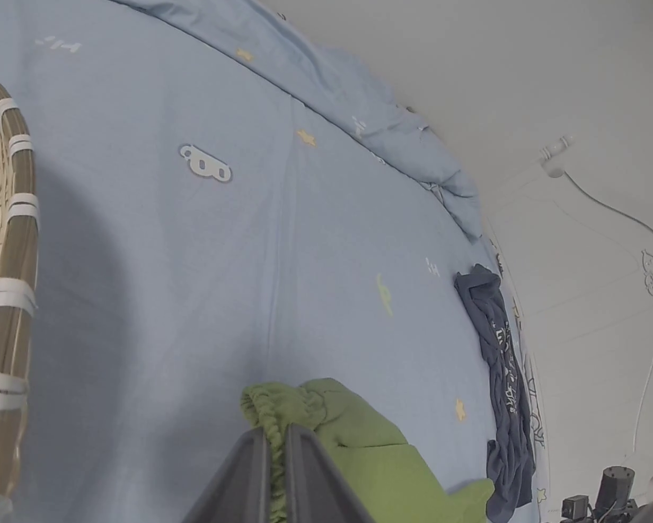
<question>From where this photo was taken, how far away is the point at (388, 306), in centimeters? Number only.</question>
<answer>32.2</answer>
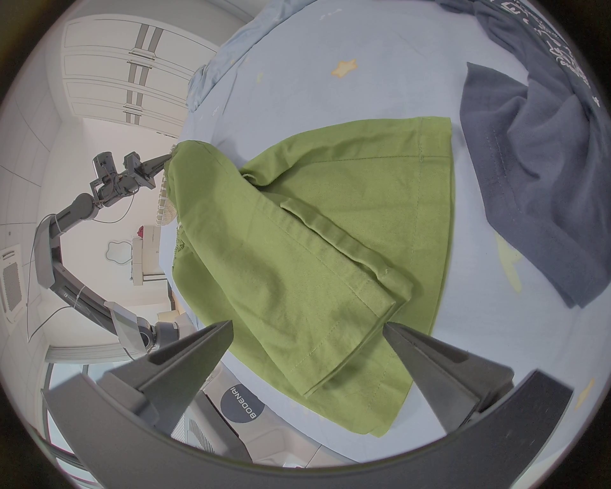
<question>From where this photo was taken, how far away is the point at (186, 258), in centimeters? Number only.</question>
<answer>29.3</answer>
